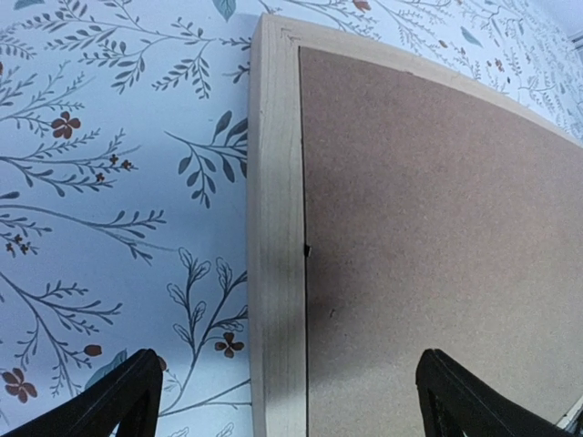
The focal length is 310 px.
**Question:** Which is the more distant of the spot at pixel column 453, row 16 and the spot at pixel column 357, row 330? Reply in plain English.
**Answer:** It would be the spot at pixel column 453, row 16.

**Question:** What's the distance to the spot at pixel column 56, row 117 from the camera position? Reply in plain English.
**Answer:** Approximately 114 mm.

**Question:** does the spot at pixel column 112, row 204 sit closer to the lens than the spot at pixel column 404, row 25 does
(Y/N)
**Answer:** Y

